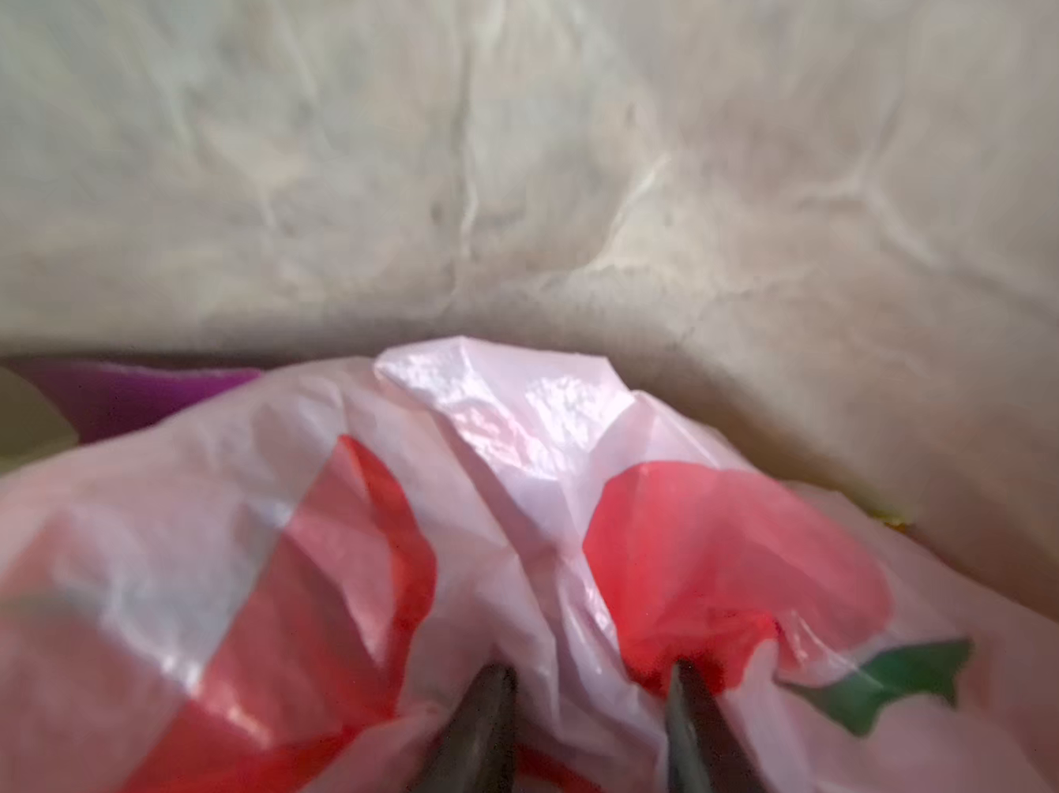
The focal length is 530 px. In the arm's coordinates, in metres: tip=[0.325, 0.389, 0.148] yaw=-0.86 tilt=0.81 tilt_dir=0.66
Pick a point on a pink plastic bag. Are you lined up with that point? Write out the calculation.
Pink plastic bag: pixel (167, 646)
Going straight down, the gripper lands at: (582, 703)
Offset right in the image ≈ -0.057 m
Offset up in the image ≈ 0.011 m
Image right, in the arm's axes = (cos(yaw), sin(yaw)) = (cos(-0.86), sin(-0.86)) = (0.652, -0.758)
Image up, in the arm's axes = (-sin(yaw), cos(yaw)) = (0.758, 0.652)
Move = offset right × image right + offset up × image up = -0.057 × (0.652, -0.758) + 0.011 × (0.758, 0.652) = (-0.029, 0.050) m
Target = tip + move = (0.325, 0.389) + (-0.029, 0.050) = (0.296, 0.439) m
Distance to move = √((-0.029)² + 0.050²) = 0.058 m
Lined up (within 0.02 m)? 0.058 ≥ 0.02, so no
